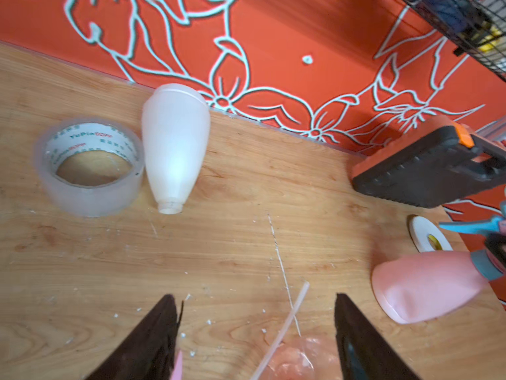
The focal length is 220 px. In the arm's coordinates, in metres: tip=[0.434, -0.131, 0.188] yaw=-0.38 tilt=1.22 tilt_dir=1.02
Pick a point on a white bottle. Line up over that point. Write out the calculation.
White bottle: at (175, 120)
Spot straight below the gripper: (180, 348)
Error right in the picture ≈ -0.065 m
Error up in the picture ≈ 0.194 m
Picture right, in the arm's axes = (cos(yaw), sin(yaw)) = (cos(-0.38), sin(-0.38)) = (0.929, -0.371)
Picture up, in the arm's axes = (-sin(yaw), cos(yaw)) = (0.371, 0.929)
Move = error right × picture right + error up × picture up = -0.065 × (0.929, -0.371) + 0.194 × (0.371, 0.929) = (0.012, 0.204) m
Goal = tip + move = (0.434, -0.131) + (0.012, 0.204) = (0.446, 0.073) m
Distance to move = √(0.012² + 0.204²) = 0.204 m
Lined up before the move (within 0.02 m)? 0.204 ≥ 0.02, so no
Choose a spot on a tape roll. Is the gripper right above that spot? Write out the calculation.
Tape roll: at (82, 134)
Spot straight below the gripper: (180, 348)
Error right in the picture ≈ -0.155 m
Error up in the picture ≈ 0.175 m
Picture right, in the arm's axes = (cos(yaw), sin(yaw)) = (cos(-0.38), sin(-0.38)) = (0.929, -0.371)
Picture up, in the arm's axes = (-sin(yaw), cos(yaw)) = (0.371, 0.929)
Move = error right × picture right + error up × picture up = -0.155 × (0.929, -0.371) + 0.175 × (0.371, 0.929) = (-0.079, 0.220) m
Goal = tip + move = (0.434, -0.131) + (-0.079, 0.220) = (0.355, 0.089) m
Distance to move = √((-0.079)² + 0.220²) = 0.234 m
Lined up (within 0.02 m)? 0.234 ≥ 0.02, so no
